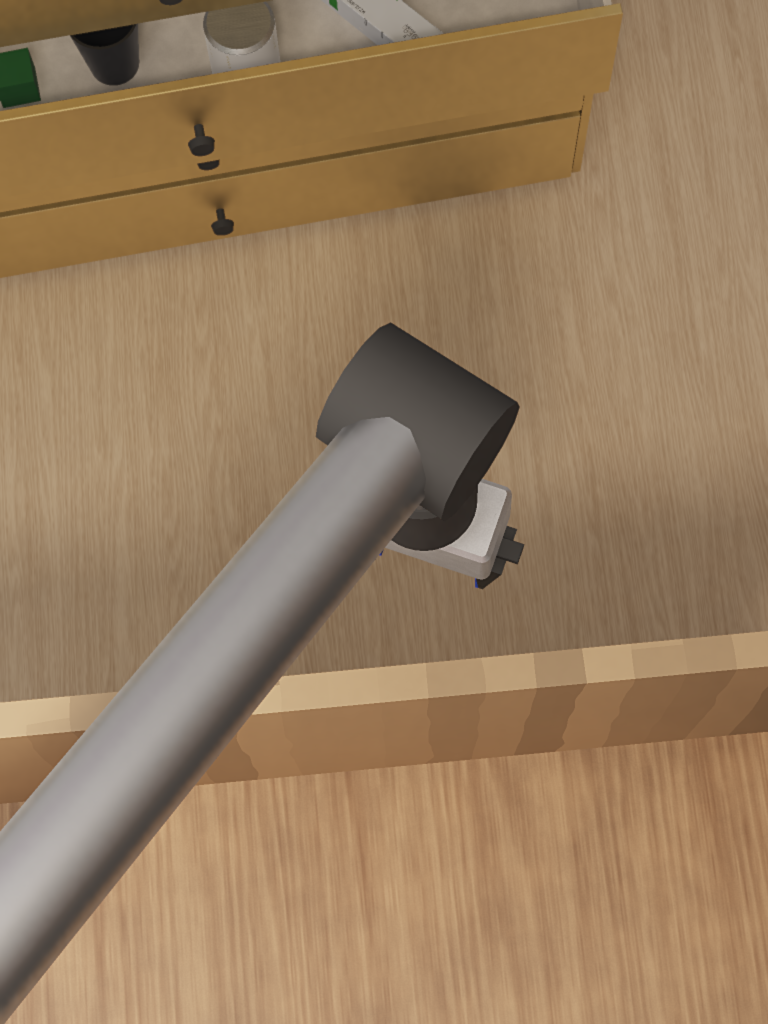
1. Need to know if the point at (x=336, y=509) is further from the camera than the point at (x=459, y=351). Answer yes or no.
No.
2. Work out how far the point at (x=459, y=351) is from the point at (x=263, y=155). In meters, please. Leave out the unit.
0.35
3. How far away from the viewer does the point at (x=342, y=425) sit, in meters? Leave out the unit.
0.89
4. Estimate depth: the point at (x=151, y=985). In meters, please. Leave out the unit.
1.23
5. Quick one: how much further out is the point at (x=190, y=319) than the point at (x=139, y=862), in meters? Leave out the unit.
1.12
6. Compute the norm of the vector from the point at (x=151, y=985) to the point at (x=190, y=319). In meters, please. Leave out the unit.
1.27
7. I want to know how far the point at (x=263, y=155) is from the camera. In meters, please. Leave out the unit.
2.21
